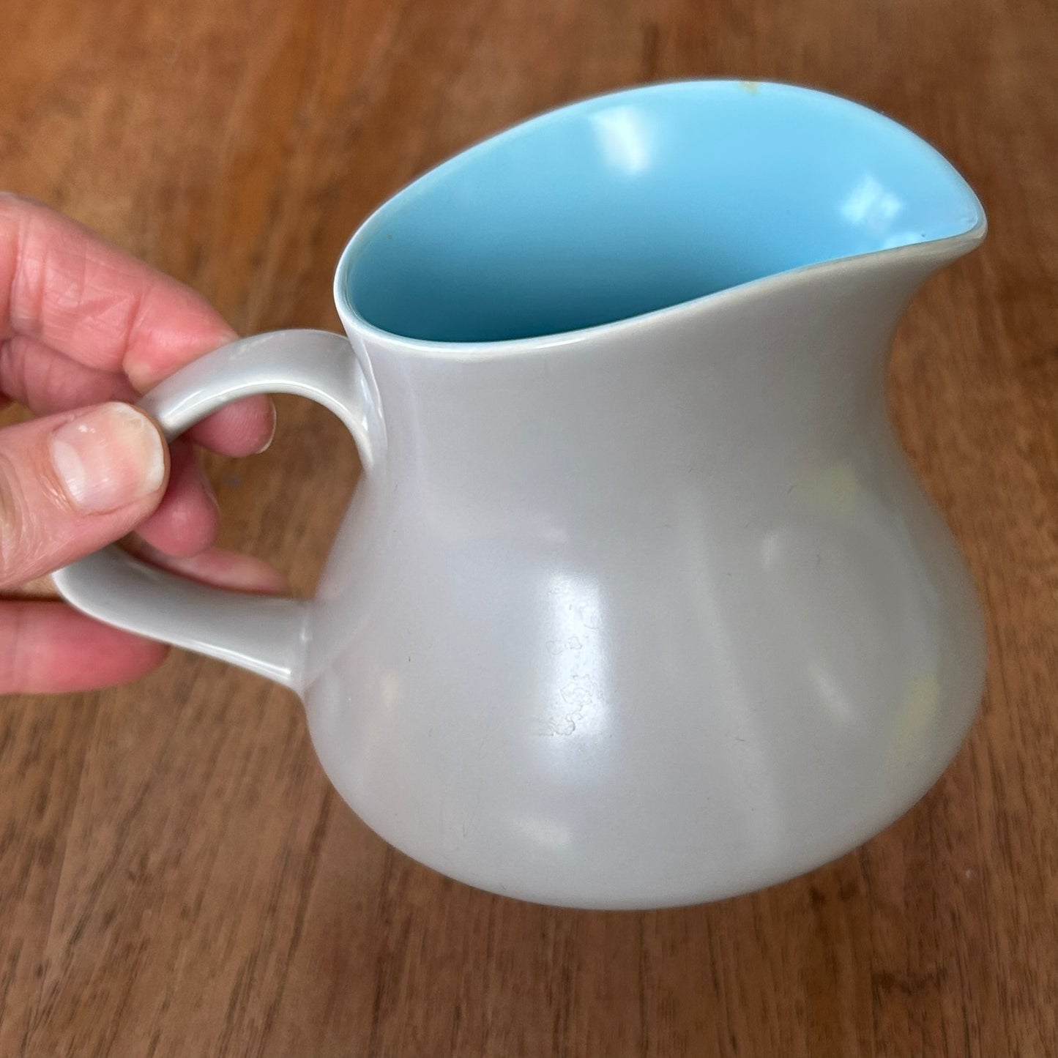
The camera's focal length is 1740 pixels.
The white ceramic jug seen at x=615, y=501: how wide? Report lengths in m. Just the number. 0.113
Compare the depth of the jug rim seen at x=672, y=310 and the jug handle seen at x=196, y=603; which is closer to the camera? jug rim
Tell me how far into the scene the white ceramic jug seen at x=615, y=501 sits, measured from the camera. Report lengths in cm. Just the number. 22.4
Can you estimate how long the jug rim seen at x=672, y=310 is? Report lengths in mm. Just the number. 79
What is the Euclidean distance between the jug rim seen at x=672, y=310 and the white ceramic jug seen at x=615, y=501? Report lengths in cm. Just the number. 3.0
